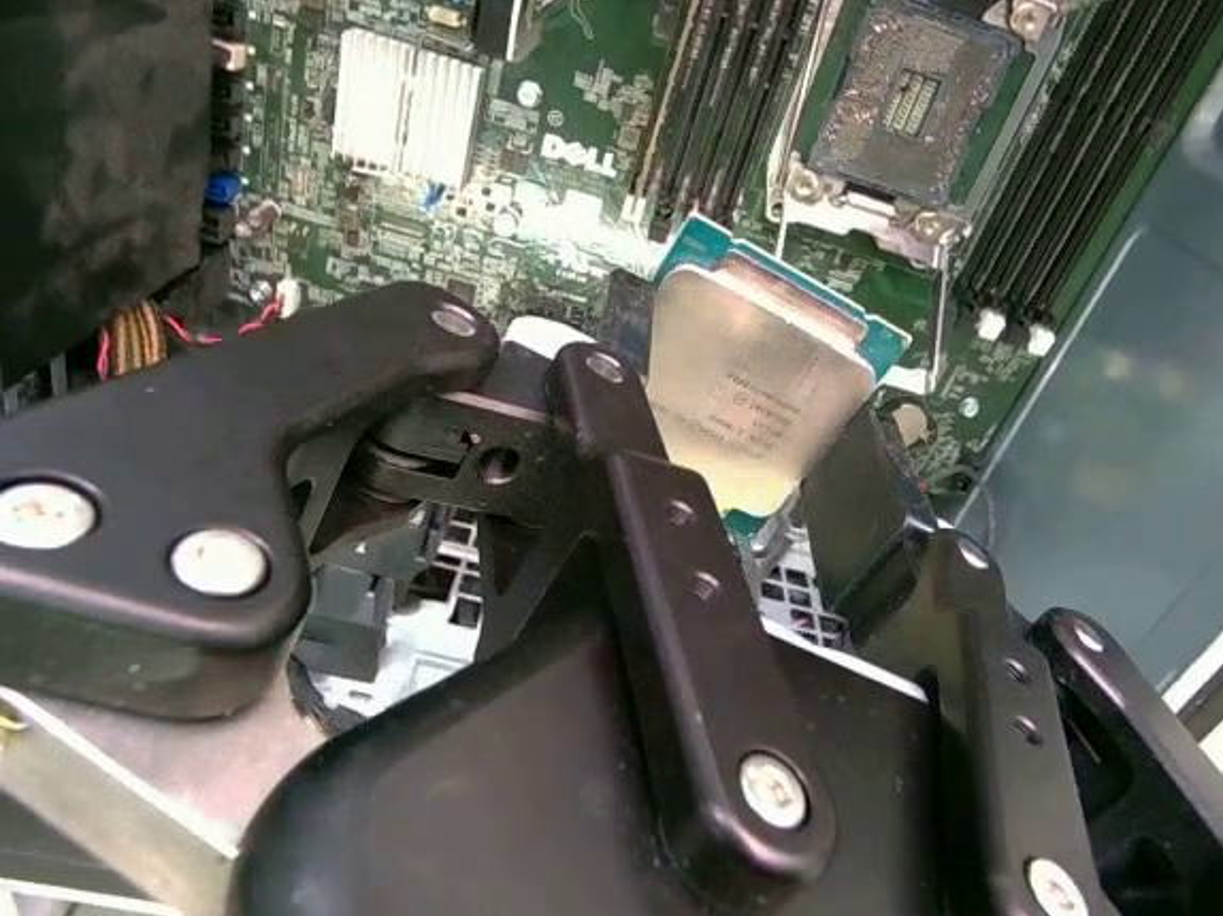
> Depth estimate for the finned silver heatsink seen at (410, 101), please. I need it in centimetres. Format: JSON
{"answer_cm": 27.3}
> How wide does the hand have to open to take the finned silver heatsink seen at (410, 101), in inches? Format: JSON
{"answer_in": 1.8}
